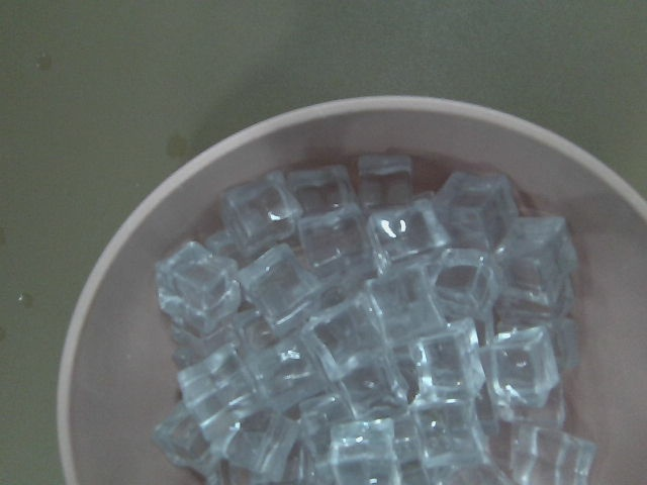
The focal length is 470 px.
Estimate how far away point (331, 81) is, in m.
0.22
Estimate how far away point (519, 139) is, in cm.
13.1
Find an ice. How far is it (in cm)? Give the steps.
Position in the image: (385, 174)
Endpoints: (359, 182), (411, 180)
Size in the image = sqrt((411 - 359)^2 + (182 - 180)^2) = 52 px
True size: about 1.9 cm
Depth = focal length * true size / size in the image = 470 * 1.9 / 52 = 17.2 cm
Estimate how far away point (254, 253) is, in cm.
17.3
